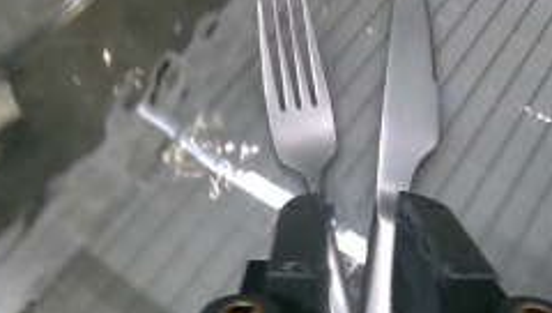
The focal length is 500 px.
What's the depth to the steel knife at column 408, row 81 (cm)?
19
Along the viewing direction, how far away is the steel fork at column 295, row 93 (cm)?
19
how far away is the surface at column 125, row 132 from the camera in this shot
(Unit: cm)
18
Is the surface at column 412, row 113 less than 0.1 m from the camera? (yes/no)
no
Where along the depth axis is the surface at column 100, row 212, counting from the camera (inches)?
7
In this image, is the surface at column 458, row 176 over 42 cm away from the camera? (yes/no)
no
